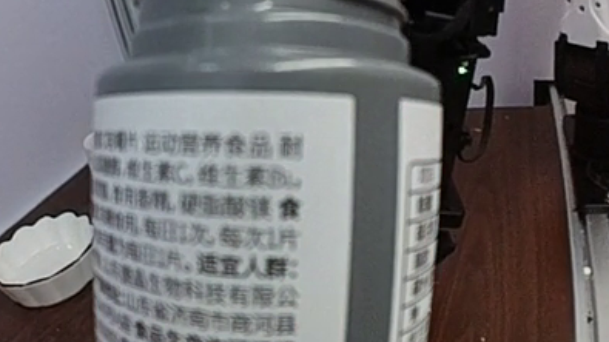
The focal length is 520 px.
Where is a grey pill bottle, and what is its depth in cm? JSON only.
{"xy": [269, 124], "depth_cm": 5.3}
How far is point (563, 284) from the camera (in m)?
0.37
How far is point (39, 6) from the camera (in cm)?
80.5
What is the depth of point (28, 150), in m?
0.77
